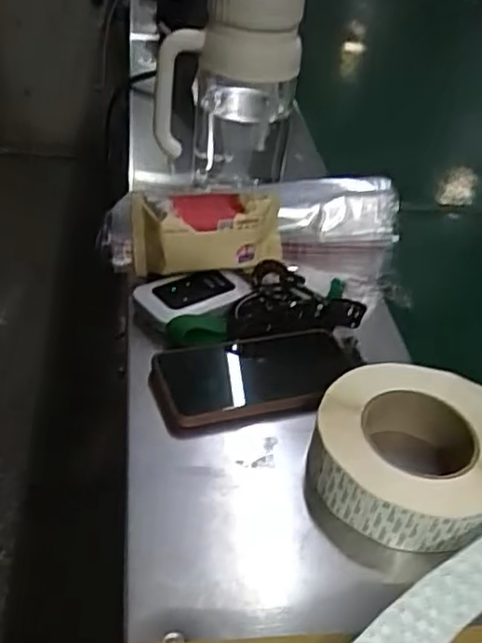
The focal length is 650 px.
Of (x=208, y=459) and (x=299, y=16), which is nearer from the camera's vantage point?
(x=208, y=459)

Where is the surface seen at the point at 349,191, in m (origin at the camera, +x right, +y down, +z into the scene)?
(0.104, -0.120, 0.667)

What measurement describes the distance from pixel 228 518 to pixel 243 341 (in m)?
0.17

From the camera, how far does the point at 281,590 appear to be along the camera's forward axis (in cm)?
37.3

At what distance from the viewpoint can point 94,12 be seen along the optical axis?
2.15m

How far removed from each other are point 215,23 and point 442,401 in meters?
0.41

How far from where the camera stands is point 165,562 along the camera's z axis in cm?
37.3

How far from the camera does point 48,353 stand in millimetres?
1668

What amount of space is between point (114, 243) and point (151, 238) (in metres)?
0.06

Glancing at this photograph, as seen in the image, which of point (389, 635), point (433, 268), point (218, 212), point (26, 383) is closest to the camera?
point (389, 635)

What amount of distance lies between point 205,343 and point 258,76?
31.5 centimetres

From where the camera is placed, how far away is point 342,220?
2.174 feet

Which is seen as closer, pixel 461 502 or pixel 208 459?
pixel 461 502

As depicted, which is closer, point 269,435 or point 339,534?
point 339,534

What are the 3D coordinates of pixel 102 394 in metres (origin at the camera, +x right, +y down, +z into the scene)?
(-0.338, 0.183, 1.582)

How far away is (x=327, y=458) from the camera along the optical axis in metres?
0.42

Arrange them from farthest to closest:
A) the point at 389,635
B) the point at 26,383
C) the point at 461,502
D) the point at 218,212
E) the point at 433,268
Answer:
the point at 26,383 → the point at 433,268 → the point at 218,212 → the point at 461,502 → the point at 389,635

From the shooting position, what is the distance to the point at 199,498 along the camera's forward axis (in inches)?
16.48

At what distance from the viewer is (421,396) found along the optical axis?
0.47m

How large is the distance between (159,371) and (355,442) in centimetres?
16.4

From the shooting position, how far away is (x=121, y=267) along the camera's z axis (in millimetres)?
629

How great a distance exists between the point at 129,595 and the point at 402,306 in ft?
1.41

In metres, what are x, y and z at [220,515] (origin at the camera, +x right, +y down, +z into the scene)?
(-0.014, 0.128, 0.412)
